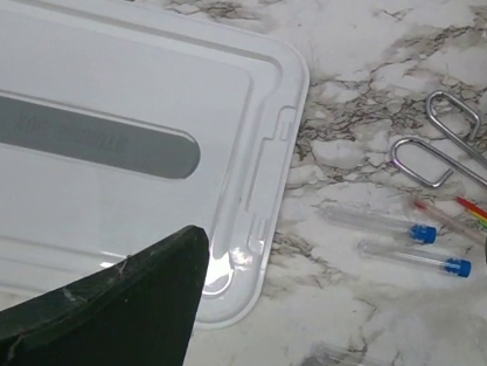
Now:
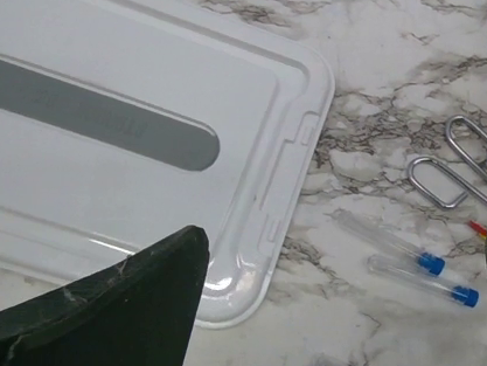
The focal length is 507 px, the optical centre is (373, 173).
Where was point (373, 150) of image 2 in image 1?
[354, 136]
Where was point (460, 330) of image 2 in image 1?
[455, 305]
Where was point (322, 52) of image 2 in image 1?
[294, 41]
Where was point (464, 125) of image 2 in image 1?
[445, 100]
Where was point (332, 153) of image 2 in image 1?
[313, 144]
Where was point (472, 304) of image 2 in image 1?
[465, 275]
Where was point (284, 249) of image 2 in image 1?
[275, 245]
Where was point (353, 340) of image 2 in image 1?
[350, 326]
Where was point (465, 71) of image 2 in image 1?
[442, 44]
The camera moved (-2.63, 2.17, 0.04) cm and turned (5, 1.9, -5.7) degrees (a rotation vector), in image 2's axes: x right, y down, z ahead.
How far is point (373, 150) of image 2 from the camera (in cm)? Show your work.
Same point in image 1: (354, 136)
Lens distortion: small
With the camera's turn undone = (354, 136) rotated by (-5, -1.9, 5.7) degrees = (339, 178)
Disparity in x = 339 − 373 = -34 px
Pixels from centre = 339 − 373 = -34 px
Depth = (focal length × move right − pixels from centre × move ahead) / disparity = (507 × (-2.63) − (-34) × 0.04) / (-34) = (-1333.41 − (-1.36)) / (-34) = -1332.05 / (-34) = 39.2 cm
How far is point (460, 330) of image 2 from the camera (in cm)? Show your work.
Same point in image 1: (455, 305)
Lens distortion: small
With the camera's turn undone = (455, 305) rotated by (-5, -1.9, 5.7) degrees = (424, 360)
Disparity in x = 424 − 460 = -36 px
Pixels from centre = 424 − 373 = 51 px
Depth = (focal length × move right − pixels from centre × move ahead) / disparity = (507 × (-2.63) − 51 × 0.04) / (-36) = (-1333.41 − 2.04) / (-36) = -1335.45 / (-36) = 37.1 cm
